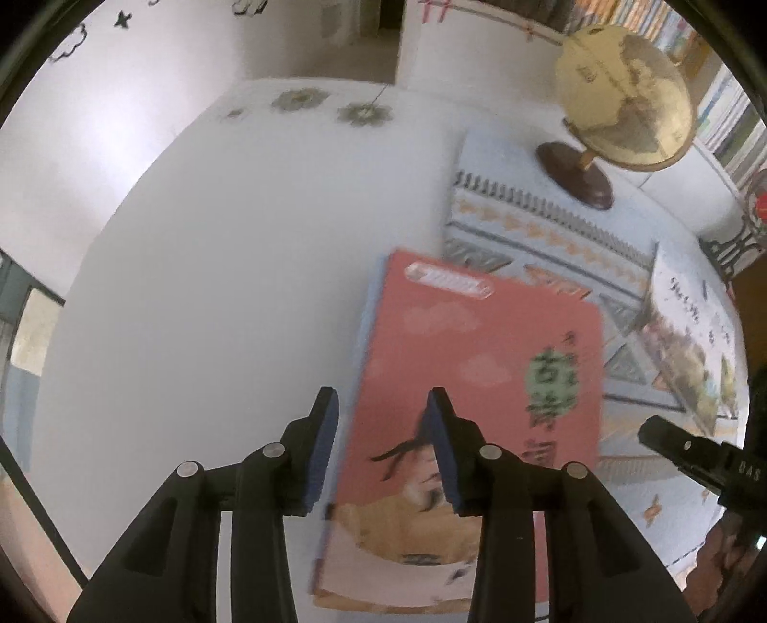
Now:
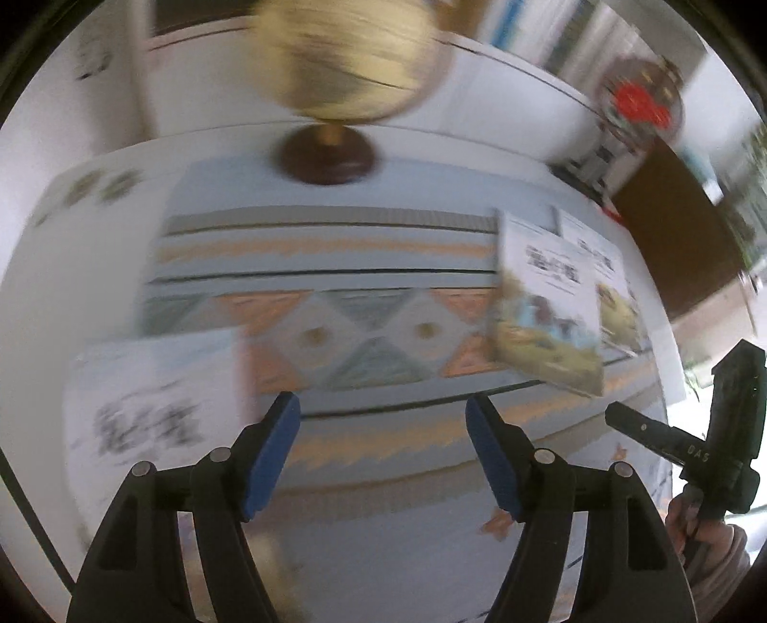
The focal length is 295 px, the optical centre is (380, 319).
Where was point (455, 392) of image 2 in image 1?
[656, 400]
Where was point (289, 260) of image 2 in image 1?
[574, 258]
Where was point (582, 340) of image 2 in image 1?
[711, 390]
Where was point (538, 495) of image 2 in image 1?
on the gripper
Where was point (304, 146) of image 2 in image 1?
[565, 161]
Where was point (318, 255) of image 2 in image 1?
[591, 263]
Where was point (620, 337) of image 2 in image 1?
[725, 399]
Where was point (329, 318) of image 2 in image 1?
[602, 317]
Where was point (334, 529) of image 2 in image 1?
hidden
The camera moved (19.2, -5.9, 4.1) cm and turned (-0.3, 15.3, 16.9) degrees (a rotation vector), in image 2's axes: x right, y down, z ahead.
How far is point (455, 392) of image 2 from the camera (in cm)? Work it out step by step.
Same point in image 1: (656, 400)
Lens distortion: too large to triangulate
Estimated depth ≈ 24.8 cm
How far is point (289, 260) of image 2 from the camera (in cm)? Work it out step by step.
Same point in image 1: (574, 258)
Lens distortion: too large to triangulate
Estimated depth ≈ 26.6 cm
